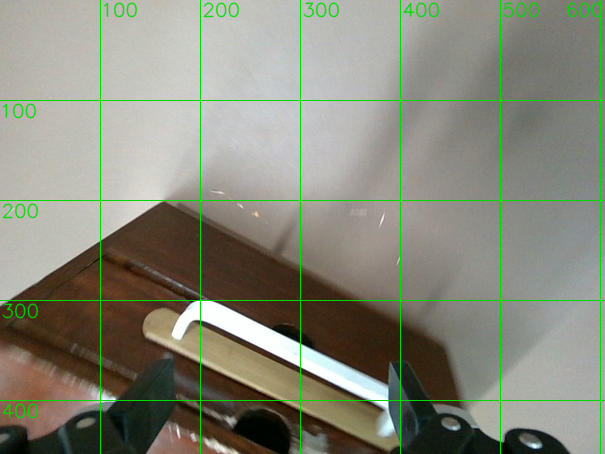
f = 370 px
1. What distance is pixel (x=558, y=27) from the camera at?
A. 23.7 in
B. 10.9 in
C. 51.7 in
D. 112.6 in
B
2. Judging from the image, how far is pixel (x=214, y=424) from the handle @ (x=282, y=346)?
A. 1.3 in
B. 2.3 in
B
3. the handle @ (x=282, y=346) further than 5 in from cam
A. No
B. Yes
B
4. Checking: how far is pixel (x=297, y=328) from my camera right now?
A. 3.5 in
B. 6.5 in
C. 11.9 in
C
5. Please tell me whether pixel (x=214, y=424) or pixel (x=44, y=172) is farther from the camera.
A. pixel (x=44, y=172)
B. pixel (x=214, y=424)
A
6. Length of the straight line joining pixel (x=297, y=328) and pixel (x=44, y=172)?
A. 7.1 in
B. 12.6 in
B
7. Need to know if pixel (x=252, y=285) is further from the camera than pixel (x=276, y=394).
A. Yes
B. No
A
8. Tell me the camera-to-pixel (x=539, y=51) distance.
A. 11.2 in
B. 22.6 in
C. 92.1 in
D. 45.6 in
A
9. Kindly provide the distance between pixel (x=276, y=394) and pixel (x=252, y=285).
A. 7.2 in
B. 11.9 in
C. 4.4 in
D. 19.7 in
C
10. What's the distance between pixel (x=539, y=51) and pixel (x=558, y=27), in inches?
0.7 in
